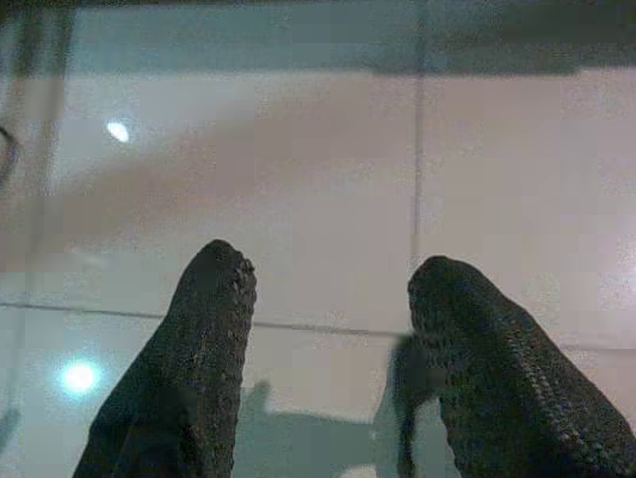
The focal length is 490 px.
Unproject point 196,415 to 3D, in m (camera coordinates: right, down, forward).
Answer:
(-0.016, 0.023, 0.062)

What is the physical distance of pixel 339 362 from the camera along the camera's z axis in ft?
2.052

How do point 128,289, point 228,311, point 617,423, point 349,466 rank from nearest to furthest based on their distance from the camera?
1. point 617,423
2. point 228,311
3. point 349,466
4. point 128,289

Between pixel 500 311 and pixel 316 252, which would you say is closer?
pixel 500 311

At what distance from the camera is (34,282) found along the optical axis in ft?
2.394

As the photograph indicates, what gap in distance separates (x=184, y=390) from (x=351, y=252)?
60.5cm

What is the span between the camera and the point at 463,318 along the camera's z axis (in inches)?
3.14

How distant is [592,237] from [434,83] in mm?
294

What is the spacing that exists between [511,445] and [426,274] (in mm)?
41

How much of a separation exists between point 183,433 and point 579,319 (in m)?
0.649

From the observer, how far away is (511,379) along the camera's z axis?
6.6 centimetres

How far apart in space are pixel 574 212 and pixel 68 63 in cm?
82.5

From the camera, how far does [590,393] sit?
65 mm

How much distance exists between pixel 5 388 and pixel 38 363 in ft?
0.218

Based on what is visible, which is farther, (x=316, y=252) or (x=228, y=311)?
(x=316, y=252)

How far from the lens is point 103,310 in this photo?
704mm

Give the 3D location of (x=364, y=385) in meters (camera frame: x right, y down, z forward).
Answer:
(0.059, 0.188, 0.616)

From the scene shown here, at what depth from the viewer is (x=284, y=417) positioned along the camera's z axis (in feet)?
2.043

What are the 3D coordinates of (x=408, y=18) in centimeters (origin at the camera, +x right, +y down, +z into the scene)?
(13.3, -32.4, 72.8)

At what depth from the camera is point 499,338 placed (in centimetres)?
7.1

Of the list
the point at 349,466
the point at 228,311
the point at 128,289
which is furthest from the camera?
the point at 128,289

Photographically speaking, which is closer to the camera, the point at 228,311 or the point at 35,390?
the point at 228,311

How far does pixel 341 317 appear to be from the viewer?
2.111 ft
